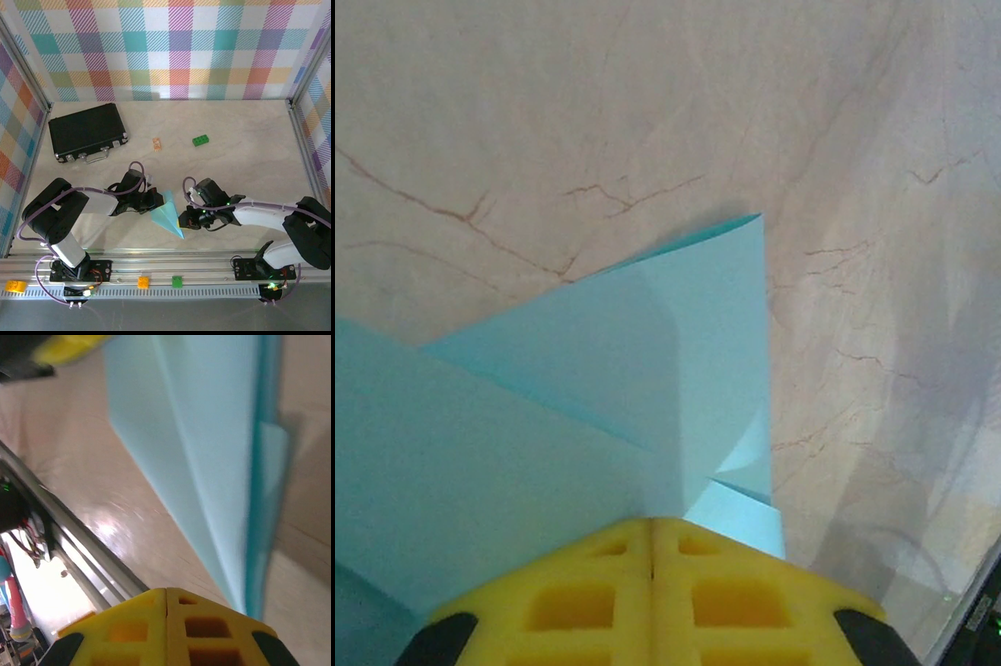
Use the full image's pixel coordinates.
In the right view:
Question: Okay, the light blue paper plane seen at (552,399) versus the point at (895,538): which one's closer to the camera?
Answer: the light blue paper plane seen at (552,399)

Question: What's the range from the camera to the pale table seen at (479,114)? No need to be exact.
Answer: roughly 6 cm

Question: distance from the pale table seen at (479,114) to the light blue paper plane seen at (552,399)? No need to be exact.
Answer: roughly 4 cm

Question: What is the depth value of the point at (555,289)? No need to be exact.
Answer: roughly 7 cm

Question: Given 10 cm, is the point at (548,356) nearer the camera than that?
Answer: yes

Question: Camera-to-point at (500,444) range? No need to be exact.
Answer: roughly 7 cm

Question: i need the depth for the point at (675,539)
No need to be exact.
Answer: roughly 8 cm

